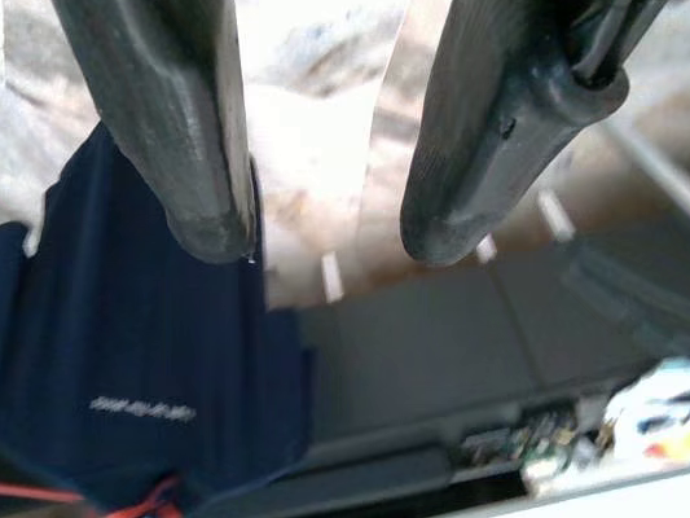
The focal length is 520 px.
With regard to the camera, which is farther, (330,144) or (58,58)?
(330,144)

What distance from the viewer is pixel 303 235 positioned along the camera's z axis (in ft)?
4.161

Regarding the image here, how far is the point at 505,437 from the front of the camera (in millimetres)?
969

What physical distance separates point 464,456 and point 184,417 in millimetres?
620

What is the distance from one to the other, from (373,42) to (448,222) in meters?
0.910

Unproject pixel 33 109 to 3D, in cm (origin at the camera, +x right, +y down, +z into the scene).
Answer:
(-54.5, -26.2, 87.7)

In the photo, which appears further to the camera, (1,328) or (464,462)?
(464,462)

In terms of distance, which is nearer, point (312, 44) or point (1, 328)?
point (1, 328)

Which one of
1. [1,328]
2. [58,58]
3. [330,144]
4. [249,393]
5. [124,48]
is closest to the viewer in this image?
[124,48]

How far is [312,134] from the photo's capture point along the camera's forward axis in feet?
3.412

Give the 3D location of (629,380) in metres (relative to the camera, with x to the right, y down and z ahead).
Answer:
(0.533, 0.228, 0.970)

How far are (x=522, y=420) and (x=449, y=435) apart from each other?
5.50 inches

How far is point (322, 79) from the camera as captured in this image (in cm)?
95.3

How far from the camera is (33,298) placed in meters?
0.539

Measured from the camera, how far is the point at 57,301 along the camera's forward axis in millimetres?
553

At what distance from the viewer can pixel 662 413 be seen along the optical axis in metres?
0.951

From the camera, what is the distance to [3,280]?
1.720ft

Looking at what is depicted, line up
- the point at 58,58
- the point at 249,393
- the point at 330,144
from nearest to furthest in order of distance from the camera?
the point at 249,393, the point at 58,58, the point at 330,144

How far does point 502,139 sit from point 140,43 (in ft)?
0.183

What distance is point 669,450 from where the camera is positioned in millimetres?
1056

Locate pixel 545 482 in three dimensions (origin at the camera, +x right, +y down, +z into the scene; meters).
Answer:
(0.456, 0.510, 1.160)

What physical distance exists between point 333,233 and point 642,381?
727 millimetres

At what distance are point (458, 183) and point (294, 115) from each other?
0.969 meters
